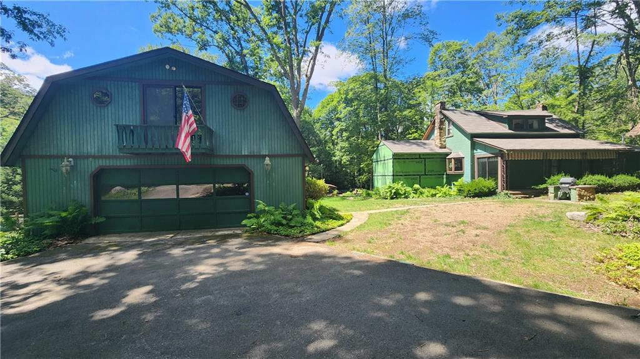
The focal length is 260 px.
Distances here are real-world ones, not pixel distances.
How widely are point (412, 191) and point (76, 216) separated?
18.9m

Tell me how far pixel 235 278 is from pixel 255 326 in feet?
6.33

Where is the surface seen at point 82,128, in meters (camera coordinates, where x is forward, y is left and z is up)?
(9.05, 8.40, 1.79)

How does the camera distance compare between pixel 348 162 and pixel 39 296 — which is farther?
pixel 348 162

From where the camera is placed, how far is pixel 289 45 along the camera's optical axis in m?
19.3

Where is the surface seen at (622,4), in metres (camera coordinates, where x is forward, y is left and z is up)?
(15.48, -18.28, 10.57)

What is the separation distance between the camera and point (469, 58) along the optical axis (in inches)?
1249

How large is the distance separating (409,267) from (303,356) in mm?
3404

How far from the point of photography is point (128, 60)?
351 inches

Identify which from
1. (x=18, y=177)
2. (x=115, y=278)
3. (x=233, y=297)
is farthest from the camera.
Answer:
(x=18, y=177)

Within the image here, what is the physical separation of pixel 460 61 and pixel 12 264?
38415 mm

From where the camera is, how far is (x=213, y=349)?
2.88 meters

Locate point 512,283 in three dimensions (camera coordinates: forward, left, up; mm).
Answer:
(4531, -3396, -1833)

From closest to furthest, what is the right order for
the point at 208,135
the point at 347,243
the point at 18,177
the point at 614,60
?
the point at 347,243 < the point at 208,135 < the point at 18,177 < the point at 614,60

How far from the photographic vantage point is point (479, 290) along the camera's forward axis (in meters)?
4.17

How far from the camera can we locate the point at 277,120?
1029 centimetres

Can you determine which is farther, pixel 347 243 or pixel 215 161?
pixel 215 161

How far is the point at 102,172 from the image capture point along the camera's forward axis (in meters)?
9.42

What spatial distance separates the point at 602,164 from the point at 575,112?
10.5 meters

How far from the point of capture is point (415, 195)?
1958 cm

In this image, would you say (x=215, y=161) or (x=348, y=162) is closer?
(x=215, y=161)

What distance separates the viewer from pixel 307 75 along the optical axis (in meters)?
20.1

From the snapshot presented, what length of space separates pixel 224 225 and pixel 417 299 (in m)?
8.20
